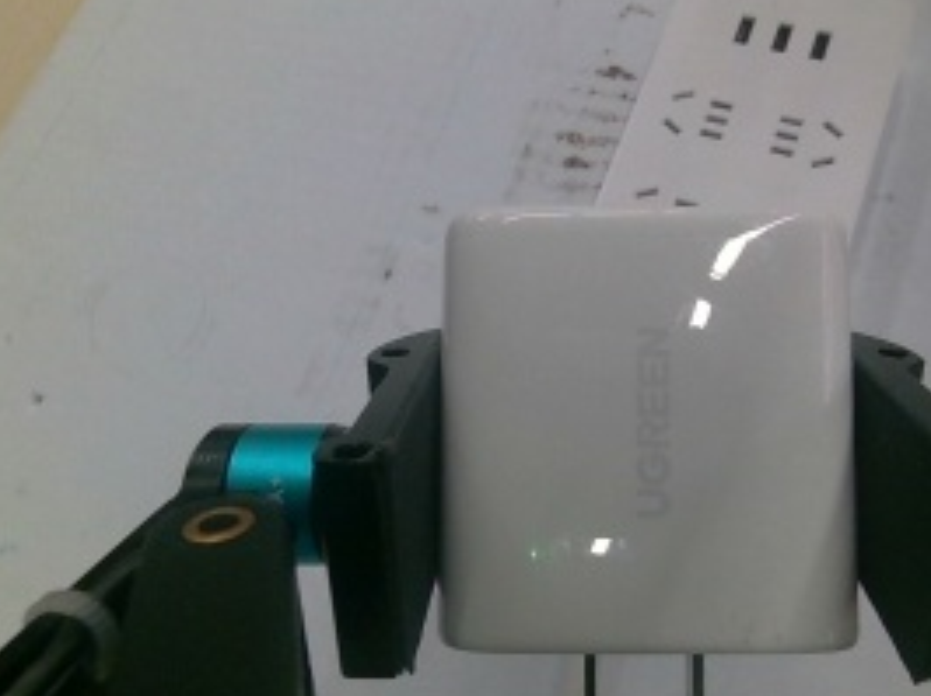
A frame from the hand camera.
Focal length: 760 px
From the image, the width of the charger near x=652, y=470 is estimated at 5.0 centimeters.
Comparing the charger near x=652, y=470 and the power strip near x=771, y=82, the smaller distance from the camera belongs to the charger.
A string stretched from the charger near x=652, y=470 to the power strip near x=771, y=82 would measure 22.4 centimeters.
